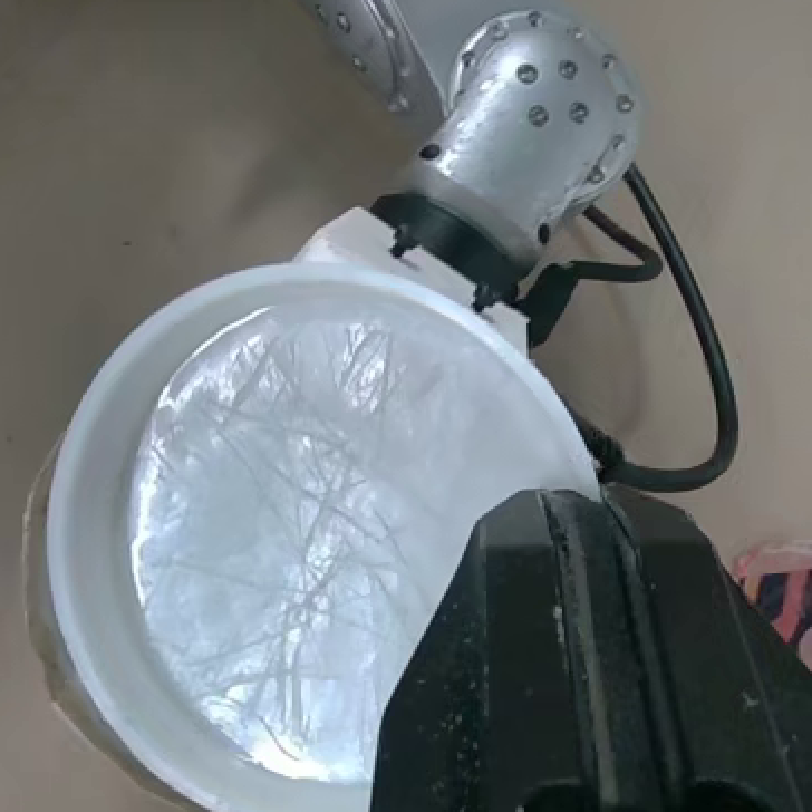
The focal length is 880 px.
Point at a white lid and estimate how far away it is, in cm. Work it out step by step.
Position in the image: (282, 465)
Opposite edges: (131, 748), (441, 298)
Apparent size = √((441 − 131)² + (748 − 298)²) = 546 px
True size ≈ 6.5 cm
Depth = focal length × true size ÷ apparent size = 880 × 6.5 ÷ 546 = 10.5 cm
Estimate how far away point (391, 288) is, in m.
0.11
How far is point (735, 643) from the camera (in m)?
0.07
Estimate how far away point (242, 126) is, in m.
0.28
